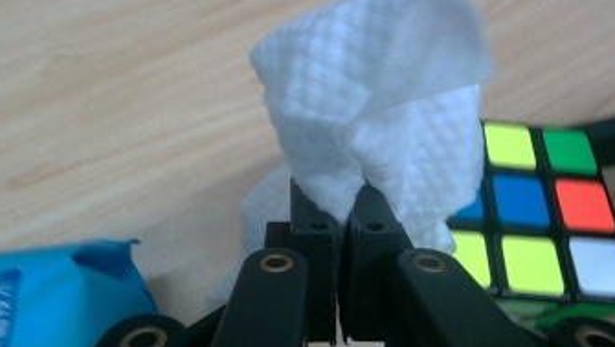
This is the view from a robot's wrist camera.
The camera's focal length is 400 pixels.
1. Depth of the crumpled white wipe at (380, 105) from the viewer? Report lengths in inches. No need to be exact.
~3 inches
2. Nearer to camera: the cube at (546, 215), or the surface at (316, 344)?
the cube at (546, 215)
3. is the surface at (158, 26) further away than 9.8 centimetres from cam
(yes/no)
yes
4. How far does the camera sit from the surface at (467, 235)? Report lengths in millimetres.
~98 millimetres
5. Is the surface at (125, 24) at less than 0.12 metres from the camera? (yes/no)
no
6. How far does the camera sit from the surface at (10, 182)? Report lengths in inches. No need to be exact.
~6 inches
